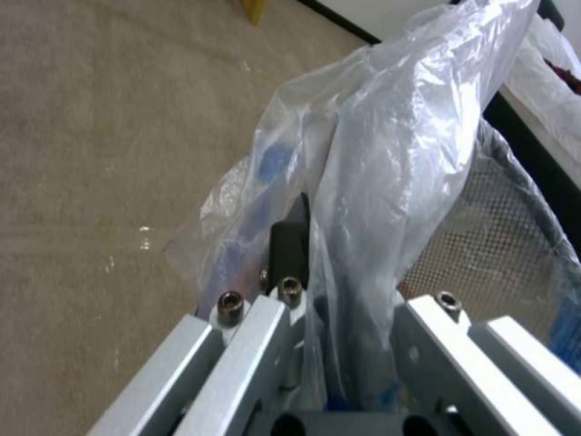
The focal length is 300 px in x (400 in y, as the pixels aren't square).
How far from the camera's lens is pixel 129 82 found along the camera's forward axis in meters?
0.75

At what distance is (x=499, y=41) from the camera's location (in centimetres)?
11.3

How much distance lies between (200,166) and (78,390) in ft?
1.40

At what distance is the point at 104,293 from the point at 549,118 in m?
2.17

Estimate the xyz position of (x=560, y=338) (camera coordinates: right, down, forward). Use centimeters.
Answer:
(15.7, 5.4, 17.0)

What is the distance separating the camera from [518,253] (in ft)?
0.60

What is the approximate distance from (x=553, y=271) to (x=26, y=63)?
2.919ft

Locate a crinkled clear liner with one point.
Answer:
(374, 151)

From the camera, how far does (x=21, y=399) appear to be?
0.38 m

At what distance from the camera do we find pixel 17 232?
467mm

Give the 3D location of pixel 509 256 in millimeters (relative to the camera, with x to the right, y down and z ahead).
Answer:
(140, 20, 186)

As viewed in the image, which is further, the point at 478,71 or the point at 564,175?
the point at 564,175

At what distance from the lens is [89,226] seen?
0.53 metres

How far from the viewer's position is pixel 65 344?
1.410 ft

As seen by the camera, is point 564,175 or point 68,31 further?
point 564,175

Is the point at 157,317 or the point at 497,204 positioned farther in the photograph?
the point at 157,317

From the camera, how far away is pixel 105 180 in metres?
0.58

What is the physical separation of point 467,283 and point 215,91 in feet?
2.82
